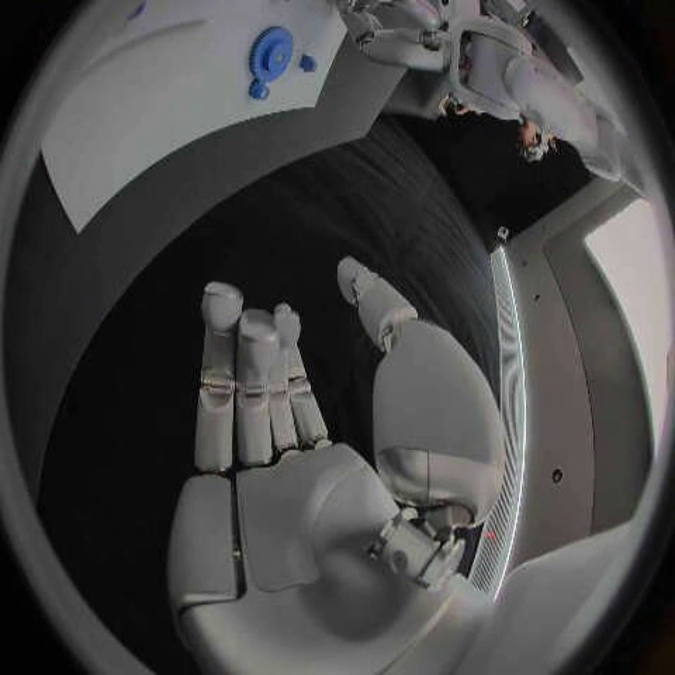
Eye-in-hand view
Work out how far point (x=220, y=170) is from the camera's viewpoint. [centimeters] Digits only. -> 21
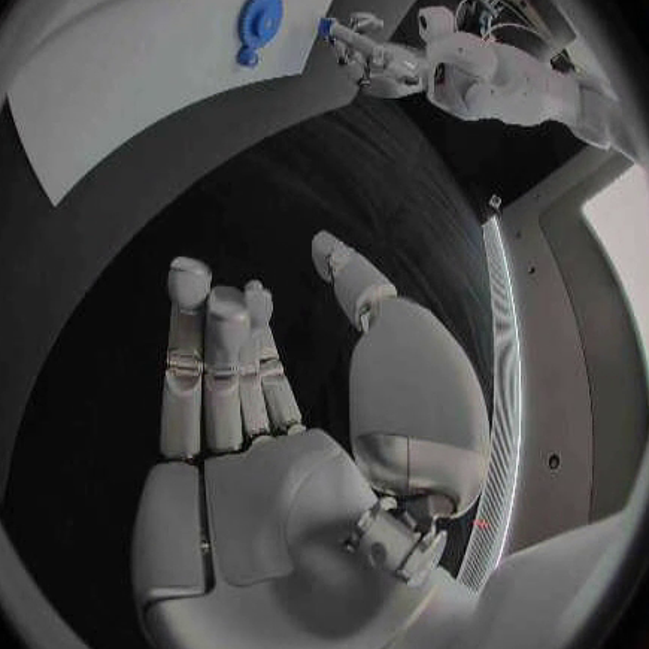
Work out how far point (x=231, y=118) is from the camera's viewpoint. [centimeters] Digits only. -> 21
